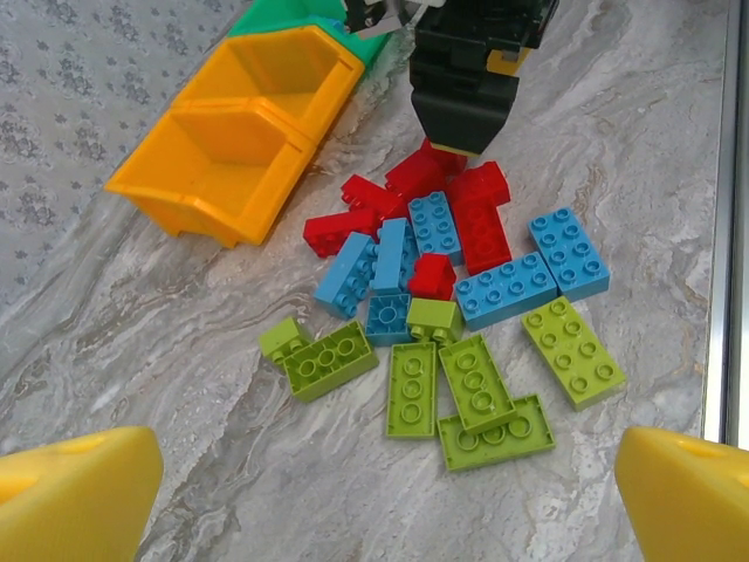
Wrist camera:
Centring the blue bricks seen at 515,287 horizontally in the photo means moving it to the left.
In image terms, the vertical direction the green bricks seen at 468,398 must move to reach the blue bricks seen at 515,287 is up.
